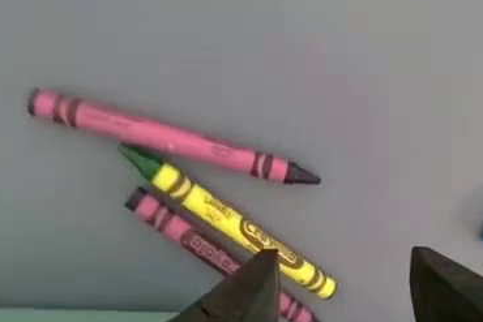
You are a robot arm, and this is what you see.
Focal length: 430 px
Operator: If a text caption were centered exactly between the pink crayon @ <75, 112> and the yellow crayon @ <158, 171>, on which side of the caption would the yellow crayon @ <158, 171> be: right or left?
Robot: right
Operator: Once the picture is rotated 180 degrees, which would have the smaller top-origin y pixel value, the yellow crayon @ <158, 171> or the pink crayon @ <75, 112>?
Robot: the yellow crayon
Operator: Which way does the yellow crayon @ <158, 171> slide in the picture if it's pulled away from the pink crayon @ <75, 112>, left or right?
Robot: right
